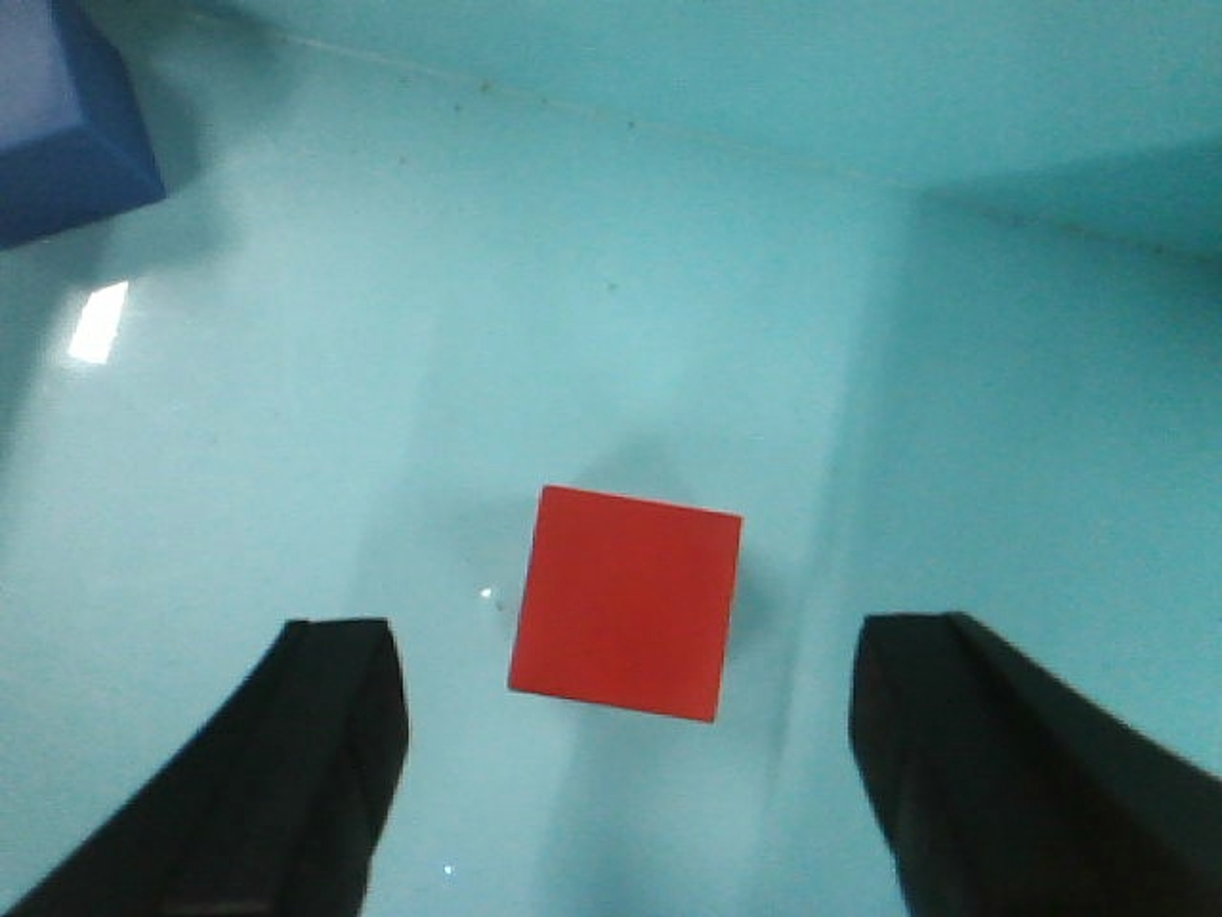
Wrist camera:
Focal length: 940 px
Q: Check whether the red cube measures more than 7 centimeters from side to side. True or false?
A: False.
